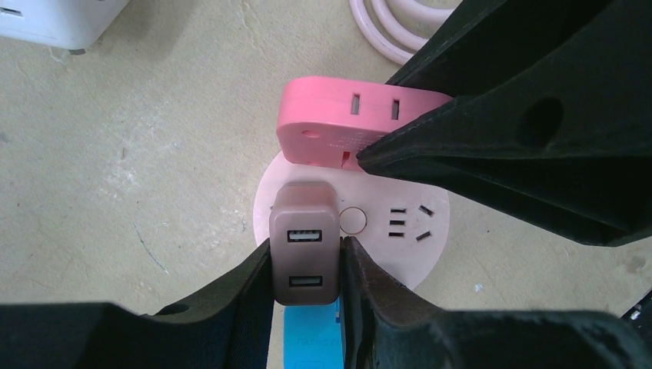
Which side would I find the round socket on relative to my fingers, left or right? Reply in plain English. The round socket lies to the gripper's right.
Along the approach direction, how far is the round socket past the fingertips? Reply in plain English. Moving straight along its axis, the tool tip reaches the level of the round socket after 0.4 inches.
At what distance from the camera does the dusty-pink USB plug appear? Reply in plain English. The distance between the lens and the dusty-pink USB plug is 4.7 inches.
